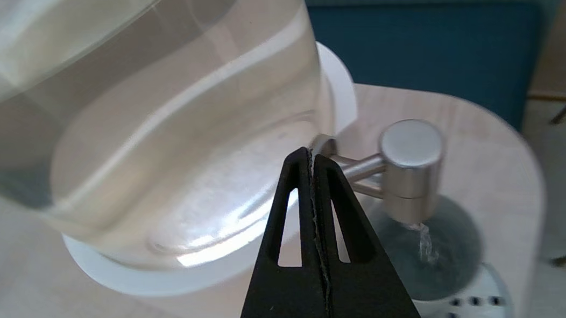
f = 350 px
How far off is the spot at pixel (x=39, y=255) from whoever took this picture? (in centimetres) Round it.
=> ~60 centimetres
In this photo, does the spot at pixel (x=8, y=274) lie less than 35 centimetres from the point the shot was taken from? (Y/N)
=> N
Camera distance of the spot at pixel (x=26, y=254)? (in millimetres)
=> ~609 millimetres
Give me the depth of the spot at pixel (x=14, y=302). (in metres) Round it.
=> ~0.55 metres
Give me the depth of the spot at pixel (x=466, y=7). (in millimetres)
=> ~1050 millimetres
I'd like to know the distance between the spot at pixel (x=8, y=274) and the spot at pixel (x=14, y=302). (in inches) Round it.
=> ~3 inches
